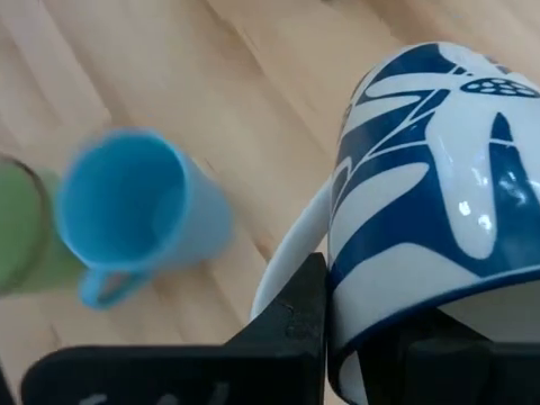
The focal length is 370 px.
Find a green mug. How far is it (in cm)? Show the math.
Location: (10, 257)
Opposite edges: (16, 159), (16, 293)
Apparent size = 293 - 159 = 134 px
Actual size: about 8.4 cm
Depth = focal length * actual size / apparent size = 370 * 8.4 / 134 = 23.2 cm
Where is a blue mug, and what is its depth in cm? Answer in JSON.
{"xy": [145, 214], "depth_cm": 29.8}
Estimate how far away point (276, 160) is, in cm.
31.3
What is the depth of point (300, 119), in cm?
31.7
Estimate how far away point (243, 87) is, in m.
0.332
